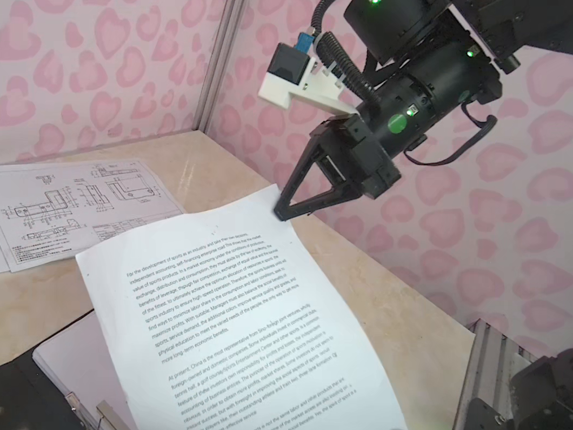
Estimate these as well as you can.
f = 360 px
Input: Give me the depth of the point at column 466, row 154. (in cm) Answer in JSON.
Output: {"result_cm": 71.7}
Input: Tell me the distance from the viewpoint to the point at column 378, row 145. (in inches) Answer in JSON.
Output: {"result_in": 12.9}
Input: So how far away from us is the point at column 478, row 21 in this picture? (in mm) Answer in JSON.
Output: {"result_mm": 318}
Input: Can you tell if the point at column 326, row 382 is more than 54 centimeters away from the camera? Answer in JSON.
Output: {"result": false}
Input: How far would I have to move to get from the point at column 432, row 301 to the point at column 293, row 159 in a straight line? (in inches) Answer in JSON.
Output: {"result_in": 15.6}
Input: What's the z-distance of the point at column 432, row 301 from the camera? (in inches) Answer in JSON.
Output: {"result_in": 31.5}
